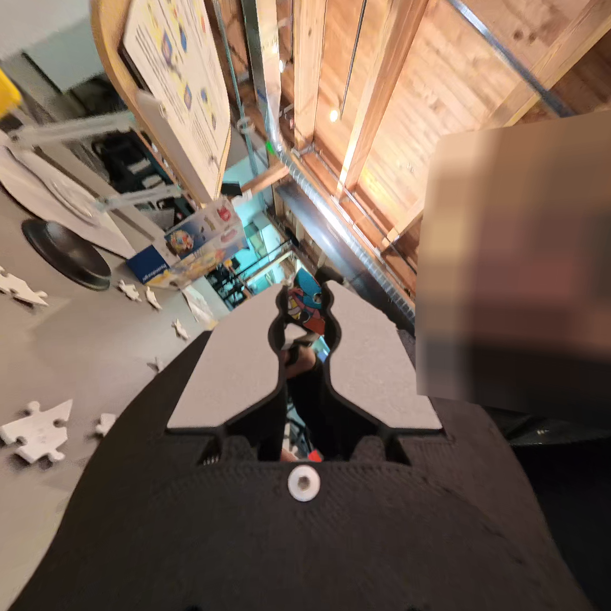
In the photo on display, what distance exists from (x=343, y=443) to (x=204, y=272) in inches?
17.98

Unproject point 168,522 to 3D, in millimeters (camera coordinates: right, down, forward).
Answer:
(-23, 37, 44)

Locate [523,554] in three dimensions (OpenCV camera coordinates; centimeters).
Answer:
(3.7, 4.2, 4.3)

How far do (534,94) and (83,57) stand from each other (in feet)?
17.850

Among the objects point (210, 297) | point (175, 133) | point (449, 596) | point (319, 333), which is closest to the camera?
point (449, 596)

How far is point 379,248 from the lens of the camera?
15.403 feet

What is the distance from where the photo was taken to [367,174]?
13.744ft

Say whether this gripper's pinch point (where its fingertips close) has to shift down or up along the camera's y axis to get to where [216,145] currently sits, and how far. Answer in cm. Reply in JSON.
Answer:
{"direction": "up", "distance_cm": 30.3}

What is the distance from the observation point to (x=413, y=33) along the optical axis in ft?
7.744

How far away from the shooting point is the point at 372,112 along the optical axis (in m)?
3.029

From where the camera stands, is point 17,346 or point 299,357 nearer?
point 17,346

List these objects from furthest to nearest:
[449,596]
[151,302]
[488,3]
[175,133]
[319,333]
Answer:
[488,3]
[151,302]
[175,133]
[319,333]
[449,596]

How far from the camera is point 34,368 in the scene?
15.9cm

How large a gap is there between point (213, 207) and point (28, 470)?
0.389m

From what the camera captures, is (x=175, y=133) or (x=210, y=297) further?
(x=210, y=297)

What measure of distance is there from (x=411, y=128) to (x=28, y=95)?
486.4 centimetres

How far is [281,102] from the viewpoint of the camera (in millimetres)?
4626

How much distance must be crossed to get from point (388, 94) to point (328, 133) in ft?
5.328

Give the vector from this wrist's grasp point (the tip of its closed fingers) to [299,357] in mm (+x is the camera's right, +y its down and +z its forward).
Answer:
(-9, 85, 224)

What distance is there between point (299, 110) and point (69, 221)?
478.0 cm

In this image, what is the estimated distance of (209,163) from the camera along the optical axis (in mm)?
482

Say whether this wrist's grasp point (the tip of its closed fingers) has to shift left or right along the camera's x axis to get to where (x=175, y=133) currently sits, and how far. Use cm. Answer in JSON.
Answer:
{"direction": "left", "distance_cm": 16.4}

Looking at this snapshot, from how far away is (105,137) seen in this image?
2457mm

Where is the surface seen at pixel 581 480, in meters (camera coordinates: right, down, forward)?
(0.226, 0.143, 0.210)

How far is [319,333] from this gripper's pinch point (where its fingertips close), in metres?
0.027

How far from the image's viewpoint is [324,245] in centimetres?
498.2

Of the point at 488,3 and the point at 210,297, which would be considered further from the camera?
the point at 488,3
